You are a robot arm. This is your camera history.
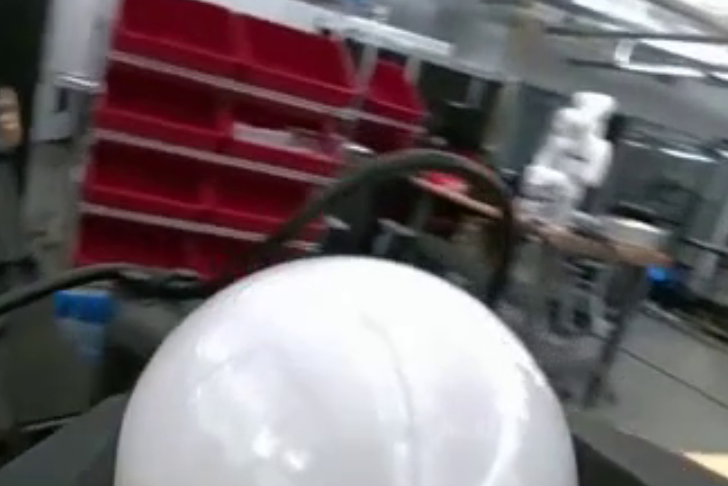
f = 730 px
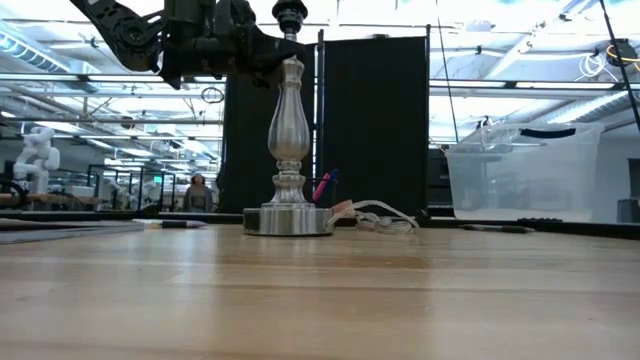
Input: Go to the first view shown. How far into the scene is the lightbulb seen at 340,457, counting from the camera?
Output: 7.9 centimetres
